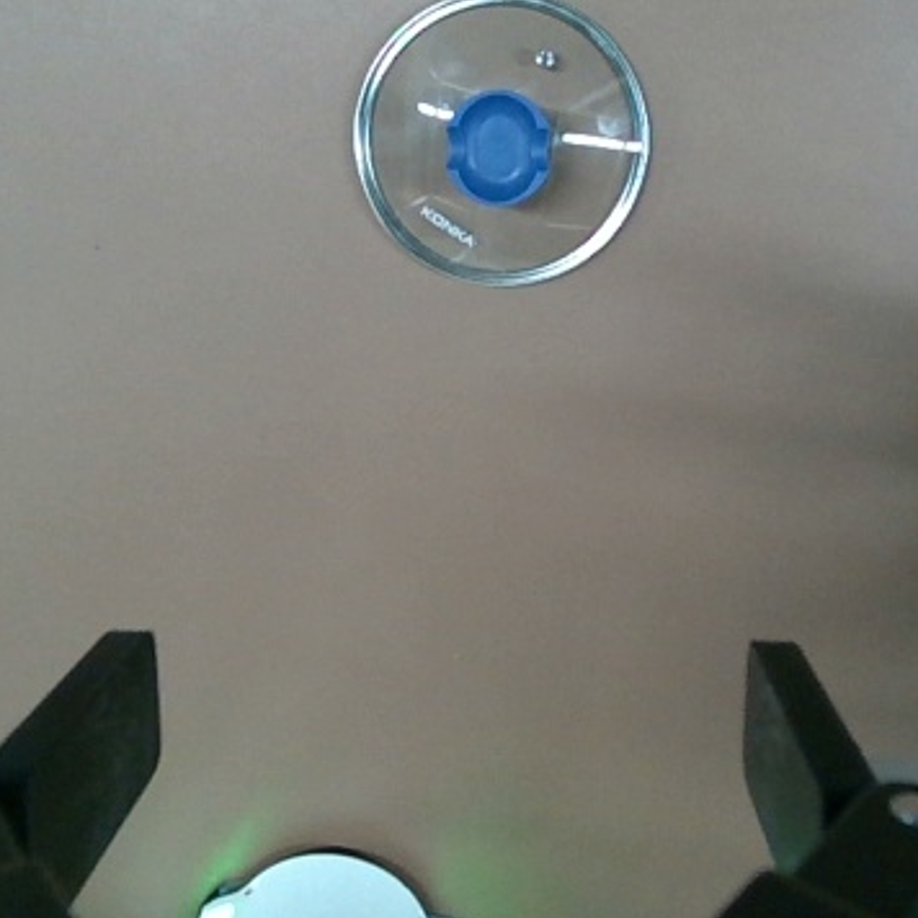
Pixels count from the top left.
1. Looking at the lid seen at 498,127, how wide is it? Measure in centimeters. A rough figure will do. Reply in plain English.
From the image, the width of the lid seen at 498,127 is estimated at 17cm.
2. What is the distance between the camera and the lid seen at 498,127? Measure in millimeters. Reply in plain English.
The lid seen at 498,127 lies at roughly 530mm from the camera.
